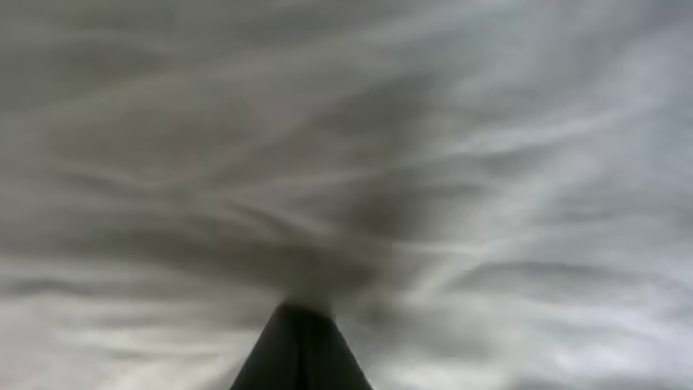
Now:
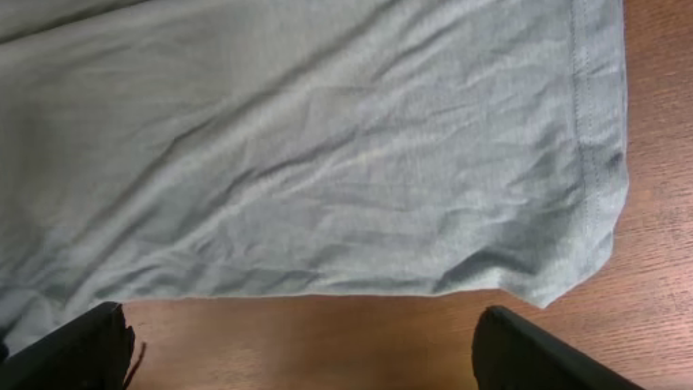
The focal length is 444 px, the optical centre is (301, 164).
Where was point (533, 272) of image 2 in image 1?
out of view
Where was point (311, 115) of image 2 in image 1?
out of view
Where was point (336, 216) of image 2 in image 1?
out of view
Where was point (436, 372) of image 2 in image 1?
out of view
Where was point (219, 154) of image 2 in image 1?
out of view
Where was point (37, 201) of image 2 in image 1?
out of view
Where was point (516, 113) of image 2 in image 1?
out of view
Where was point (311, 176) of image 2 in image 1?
out of view
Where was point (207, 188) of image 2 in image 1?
out of view
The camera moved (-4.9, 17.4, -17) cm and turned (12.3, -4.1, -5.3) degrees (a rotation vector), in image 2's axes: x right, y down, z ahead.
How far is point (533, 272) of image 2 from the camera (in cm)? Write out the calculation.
Match in image 1: out of view, so can't triangulate
Depth by eye ≈ 26.4 cm
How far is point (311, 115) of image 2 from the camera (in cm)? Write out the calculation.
Match in image 1: out of view, so can't triangulate
Depth by eye ≈ 29.5 cm
